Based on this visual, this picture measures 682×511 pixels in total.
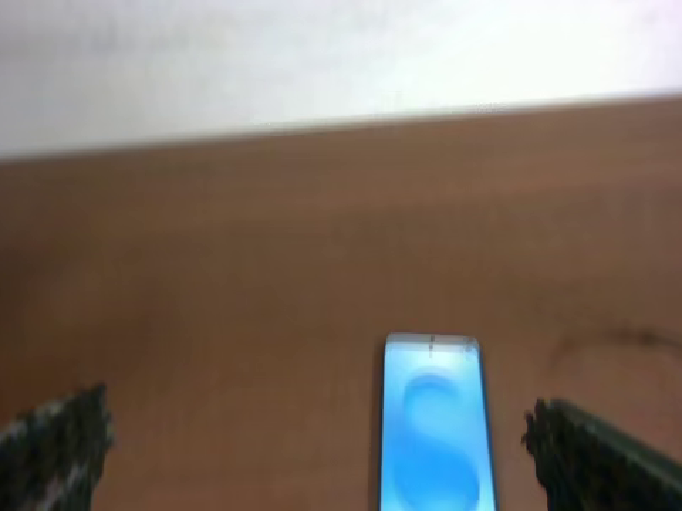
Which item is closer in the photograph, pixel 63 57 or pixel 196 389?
pixel 196 389

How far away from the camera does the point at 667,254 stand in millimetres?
427

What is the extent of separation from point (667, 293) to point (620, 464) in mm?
405

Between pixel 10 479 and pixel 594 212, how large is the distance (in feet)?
1.658

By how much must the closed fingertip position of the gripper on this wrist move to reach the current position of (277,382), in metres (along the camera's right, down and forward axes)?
(-0.047, 0.067, 0.268)

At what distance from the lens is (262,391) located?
0.358 meters

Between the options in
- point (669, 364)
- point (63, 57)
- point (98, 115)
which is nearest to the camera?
point (669, 364)

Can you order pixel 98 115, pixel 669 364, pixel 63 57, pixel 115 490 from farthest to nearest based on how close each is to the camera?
pixel 98 115
pixel 63 57
pixel 669 364
pixel 115 490

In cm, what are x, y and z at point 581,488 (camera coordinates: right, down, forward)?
(4.3, 4.2, 8.3)

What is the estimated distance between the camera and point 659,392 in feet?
1.135

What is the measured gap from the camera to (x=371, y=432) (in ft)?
1.100

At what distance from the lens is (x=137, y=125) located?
0.549m

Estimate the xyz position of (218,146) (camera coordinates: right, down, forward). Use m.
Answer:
(-0.151, -0.133, 0.560)

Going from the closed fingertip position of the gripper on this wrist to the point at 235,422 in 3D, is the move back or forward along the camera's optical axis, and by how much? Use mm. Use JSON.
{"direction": "forward", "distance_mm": 248}

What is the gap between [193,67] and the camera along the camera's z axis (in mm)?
502

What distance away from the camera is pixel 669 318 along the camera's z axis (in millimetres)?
385

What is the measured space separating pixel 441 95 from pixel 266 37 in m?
0.217

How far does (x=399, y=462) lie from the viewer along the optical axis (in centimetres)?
31.8

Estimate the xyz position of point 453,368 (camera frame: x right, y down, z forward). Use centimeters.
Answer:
(8.7, 8.7, 35.7)

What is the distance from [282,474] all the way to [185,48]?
429 mm

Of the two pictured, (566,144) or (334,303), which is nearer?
(334,303)

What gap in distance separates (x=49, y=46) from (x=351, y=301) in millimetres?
412

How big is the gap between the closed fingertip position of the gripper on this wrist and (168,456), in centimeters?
28.7

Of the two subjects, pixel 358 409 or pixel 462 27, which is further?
pixel 462 27

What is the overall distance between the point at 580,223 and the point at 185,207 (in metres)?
0.406

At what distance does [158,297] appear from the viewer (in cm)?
42.0

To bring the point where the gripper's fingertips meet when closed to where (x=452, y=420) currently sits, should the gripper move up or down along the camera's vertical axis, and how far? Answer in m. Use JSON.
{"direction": "down", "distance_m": 0.085}
